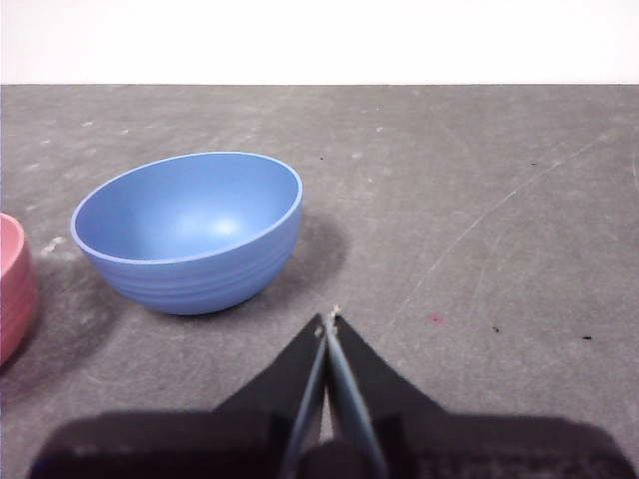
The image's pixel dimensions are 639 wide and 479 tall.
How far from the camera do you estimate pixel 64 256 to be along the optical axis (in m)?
0.379

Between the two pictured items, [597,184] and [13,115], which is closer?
[597,184]

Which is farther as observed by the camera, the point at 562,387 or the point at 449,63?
the point at 449,63

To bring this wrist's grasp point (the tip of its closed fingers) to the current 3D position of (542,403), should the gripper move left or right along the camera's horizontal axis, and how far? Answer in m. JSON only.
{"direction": "right", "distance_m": 0.115}

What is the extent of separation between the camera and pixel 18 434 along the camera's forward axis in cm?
24.2

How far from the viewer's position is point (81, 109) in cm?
71.5

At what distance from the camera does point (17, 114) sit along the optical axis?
0.712 m

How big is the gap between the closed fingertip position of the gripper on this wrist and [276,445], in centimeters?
7.3

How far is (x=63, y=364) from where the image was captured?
28.1 cm

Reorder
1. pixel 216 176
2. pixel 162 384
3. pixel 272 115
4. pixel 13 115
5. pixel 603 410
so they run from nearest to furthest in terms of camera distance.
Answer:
pixel 603 410 → pixel 162 384 → pixel 216 176 → pixel 272 115 → pixel 13 115

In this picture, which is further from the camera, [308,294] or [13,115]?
[13,115]

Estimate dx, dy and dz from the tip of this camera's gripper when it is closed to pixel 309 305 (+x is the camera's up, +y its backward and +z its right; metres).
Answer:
(-0.022, -0.180, -0.013)

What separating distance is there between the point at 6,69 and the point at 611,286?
103.1cm

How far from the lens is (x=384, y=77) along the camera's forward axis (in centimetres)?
74.0

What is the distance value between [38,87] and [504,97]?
2.704 ft

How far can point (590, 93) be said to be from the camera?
64.4 cm

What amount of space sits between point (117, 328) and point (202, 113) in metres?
0.443

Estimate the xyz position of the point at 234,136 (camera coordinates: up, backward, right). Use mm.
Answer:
(133, -587, -122)

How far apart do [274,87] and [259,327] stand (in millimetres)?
563

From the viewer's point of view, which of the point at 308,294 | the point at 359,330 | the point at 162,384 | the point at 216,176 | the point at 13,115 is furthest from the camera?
the point at 13,115

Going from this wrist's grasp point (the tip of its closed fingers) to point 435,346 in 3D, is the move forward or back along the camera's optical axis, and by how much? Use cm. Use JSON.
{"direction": "forward", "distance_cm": 14.3}

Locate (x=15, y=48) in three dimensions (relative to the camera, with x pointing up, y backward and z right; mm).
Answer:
(348, -822, -572)

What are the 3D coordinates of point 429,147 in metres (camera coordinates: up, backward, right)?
(0.106, -0.525, 0.119)

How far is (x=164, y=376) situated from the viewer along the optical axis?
270 mm

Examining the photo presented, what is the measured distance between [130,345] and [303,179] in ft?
0.810

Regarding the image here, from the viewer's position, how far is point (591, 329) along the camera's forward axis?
281 millimetres

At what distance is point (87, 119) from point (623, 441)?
0.727 metres
